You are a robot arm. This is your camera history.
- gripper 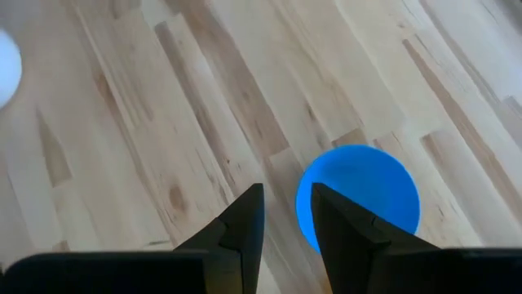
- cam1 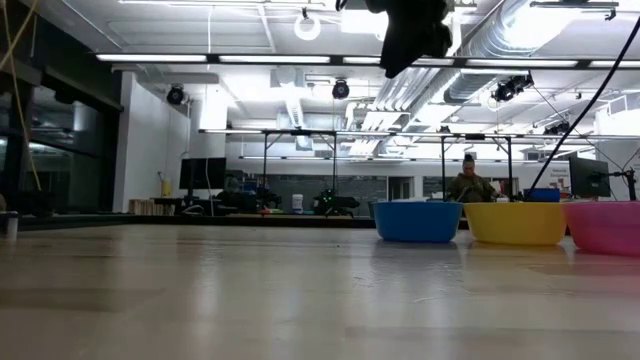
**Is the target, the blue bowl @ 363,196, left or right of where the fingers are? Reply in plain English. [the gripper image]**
To center on the blue bowl @ 363,196, the arm must translate right.

